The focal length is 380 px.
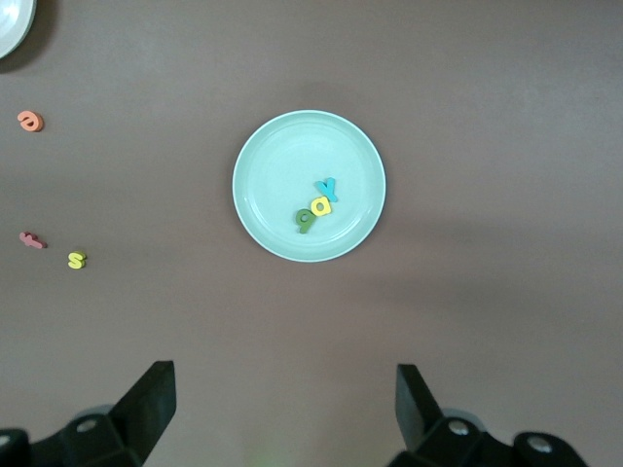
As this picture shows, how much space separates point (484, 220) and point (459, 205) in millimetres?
41

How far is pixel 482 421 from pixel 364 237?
1.243ft

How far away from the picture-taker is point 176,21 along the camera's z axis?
464 millimetres

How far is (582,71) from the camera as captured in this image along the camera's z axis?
0.471 m

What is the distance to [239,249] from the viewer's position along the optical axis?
54.1cm

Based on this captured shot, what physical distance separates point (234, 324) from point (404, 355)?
0.874 ft

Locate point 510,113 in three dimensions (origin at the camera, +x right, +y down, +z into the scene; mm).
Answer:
(255, -158, 486)

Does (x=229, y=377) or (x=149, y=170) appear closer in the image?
(x=149, y=170)

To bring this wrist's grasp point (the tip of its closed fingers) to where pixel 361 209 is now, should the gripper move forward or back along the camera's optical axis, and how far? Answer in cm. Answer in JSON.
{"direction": "forward", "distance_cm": 34.8}

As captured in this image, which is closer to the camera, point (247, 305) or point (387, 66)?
point (387, 66)

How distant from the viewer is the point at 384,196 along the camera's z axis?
492mm

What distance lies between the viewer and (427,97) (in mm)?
483

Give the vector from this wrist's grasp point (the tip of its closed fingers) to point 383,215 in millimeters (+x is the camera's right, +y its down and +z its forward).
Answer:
(107, -87, 360)

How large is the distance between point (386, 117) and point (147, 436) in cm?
45.3

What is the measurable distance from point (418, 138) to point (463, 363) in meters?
0.351

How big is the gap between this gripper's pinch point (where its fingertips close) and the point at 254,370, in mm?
463

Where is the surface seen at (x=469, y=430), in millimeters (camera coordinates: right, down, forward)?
(43, 54, 102)

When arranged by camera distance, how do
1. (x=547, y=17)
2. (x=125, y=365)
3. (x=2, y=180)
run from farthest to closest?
(x=125, y=365) → (x=2, y=180) → (x=547, y=17)

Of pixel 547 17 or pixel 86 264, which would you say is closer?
pixel 547 17

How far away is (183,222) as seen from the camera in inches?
20.94

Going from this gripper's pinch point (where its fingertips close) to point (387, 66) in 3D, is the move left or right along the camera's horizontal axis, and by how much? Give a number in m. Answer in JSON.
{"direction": "right", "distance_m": 0.104}

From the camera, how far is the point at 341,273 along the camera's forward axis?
21.56 inches

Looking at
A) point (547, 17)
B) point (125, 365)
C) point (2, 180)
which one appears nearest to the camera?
point (547, 17)

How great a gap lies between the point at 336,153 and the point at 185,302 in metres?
0.313

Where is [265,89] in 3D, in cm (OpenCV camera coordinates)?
(-6.3, -18.7, 48.4)

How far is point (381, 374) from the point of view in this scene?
59.0 cm

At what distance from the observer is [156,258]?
54.7 centimetres
